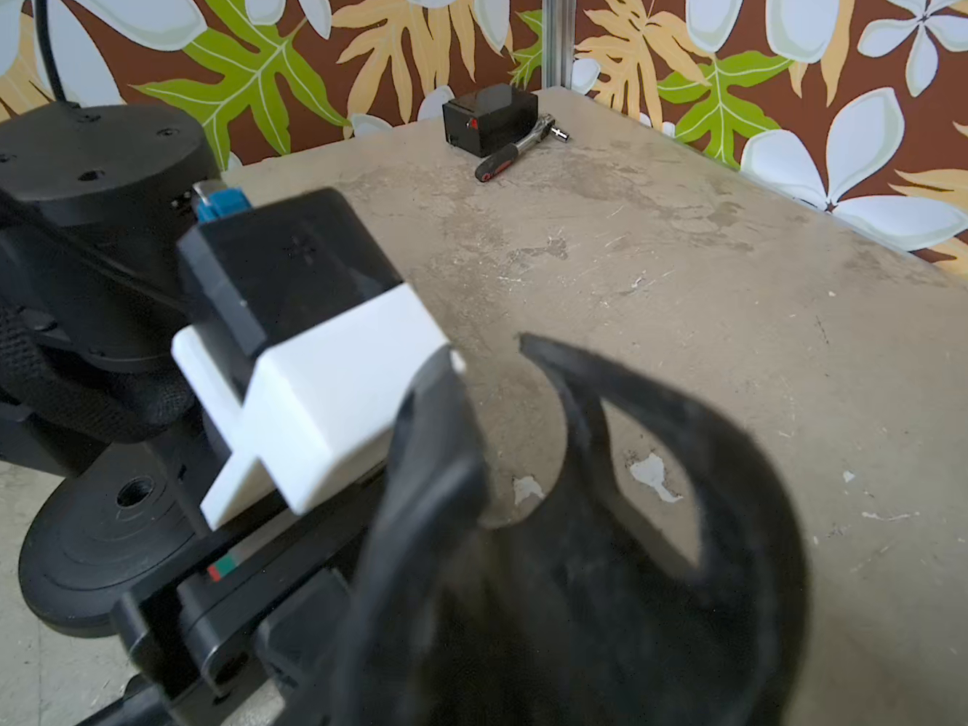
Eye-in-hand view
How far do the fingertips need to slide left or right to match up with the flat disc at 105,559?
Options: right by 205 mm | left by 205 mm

left by 205 mm

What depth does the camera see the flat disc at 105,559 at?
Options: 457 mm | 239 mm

239 mm

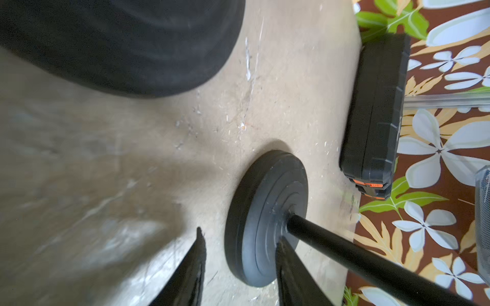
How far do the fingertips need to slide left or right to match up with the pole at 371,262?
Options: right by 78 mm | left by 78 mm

right by 78 mm

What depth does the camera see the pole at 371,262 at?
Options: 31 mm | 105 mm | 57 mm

105 mm

